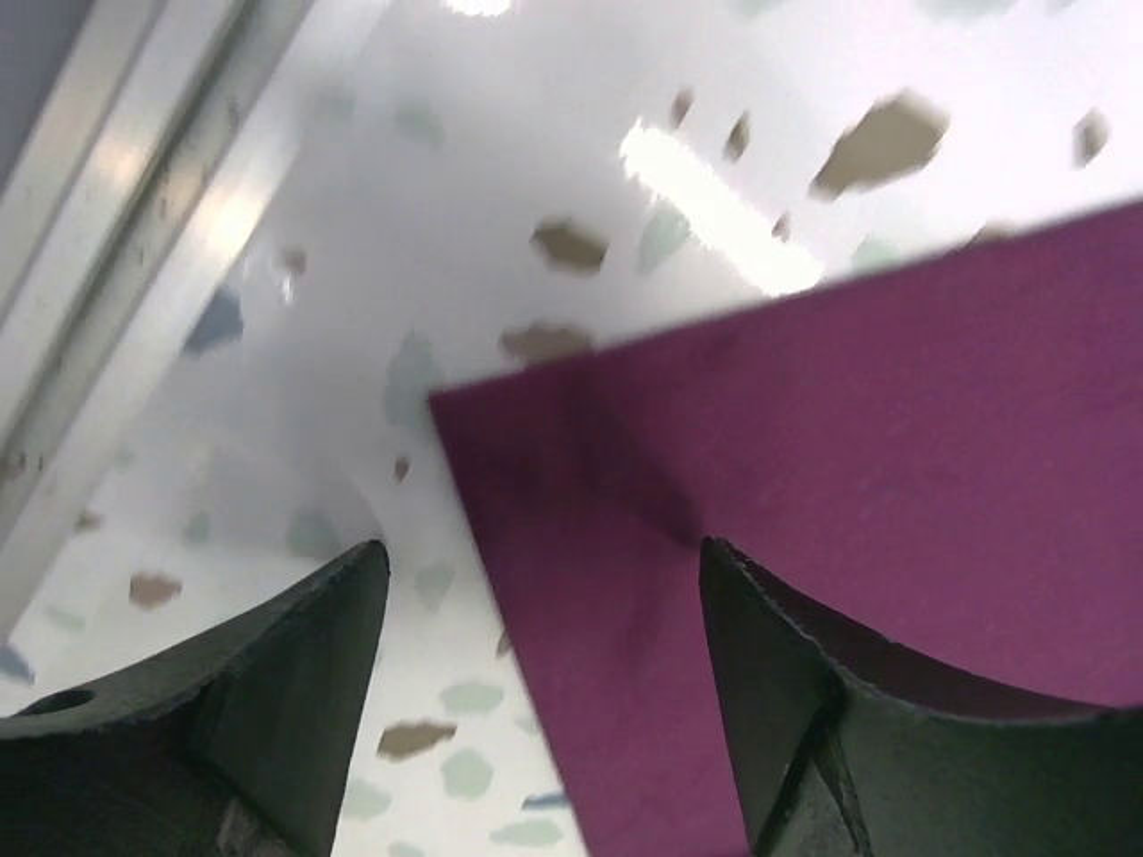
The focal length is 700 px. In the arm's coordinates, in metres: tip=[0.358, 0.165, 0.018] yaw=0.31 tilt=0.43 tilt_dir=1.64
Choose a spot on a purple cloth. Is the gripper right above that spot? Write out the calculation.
Purple cloth: at (915, 438)
Spot straight below the gripper: (543, 537)
Offset right in the image ≈ 0.082 m
Offset up in the image ≈ 0.020 m
Image right, in the arm's axes = (cos(yaw), sin(yaw)) = (cos(0.31), sin(0.31)) = (0.952, 0.305)
Image up, in the arm's axes = (-sin(yaw), cos(yaw)) = (-0.305, 0.952)
Move = offset right × image right + offset up × image up = 0.082 × (0.952, 0.305) + 0.020 × (-0.305, 0.952) = (0.072, 0.044) m
New position = tip + move = (0.358, 0.165) + (0.072, 0.044) = (0.430, 0.209) m
Length of the move = √(0.072² + 0.044²) = 0.084 m
Lined up (within 0.02 m)? 0.084 ≥ 0.02, so no
